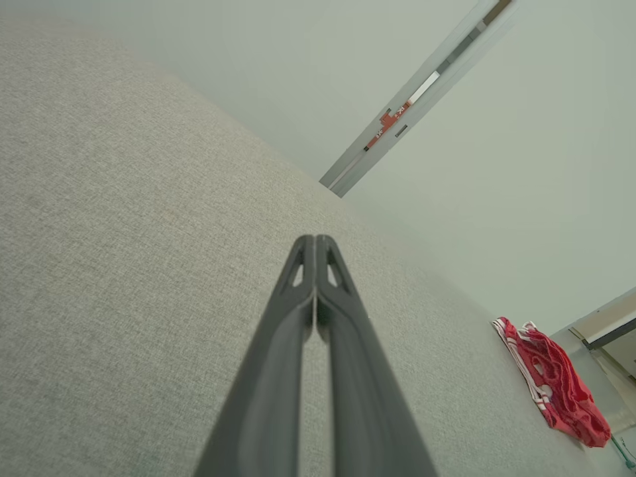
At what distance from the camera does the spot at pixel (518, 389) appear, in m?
0.488 meters.
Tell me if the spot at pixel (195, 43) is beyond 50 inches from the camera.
No.
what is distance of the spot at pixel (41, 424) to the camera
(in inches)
5.4 inches.
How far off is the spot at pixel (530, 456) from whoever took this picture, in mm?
382 millimeters.
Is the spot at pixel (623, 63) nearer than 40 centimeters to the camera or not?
No.
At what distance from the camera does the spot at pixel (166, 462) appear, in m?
0.160 meters.
